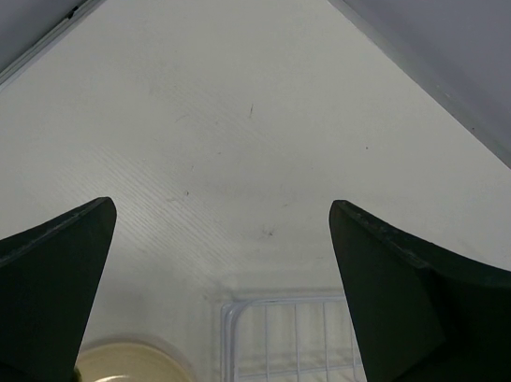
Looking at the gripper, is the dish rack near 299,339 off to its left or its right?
right
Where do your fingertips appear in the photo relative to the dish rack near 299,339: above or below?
Above.
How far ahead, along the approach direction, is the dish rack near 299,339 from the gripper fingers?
Approximately 1.3 centimeters.
